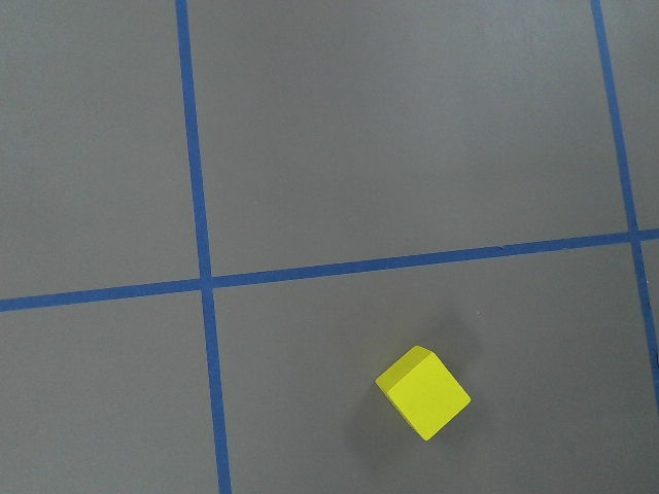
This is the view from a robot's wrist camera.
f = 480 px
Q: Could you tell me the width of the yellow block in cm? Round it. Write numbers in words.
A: Six centimetres.
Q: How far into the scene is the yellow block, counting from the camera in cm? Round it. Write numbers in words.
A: Thirty-seven centimetres.
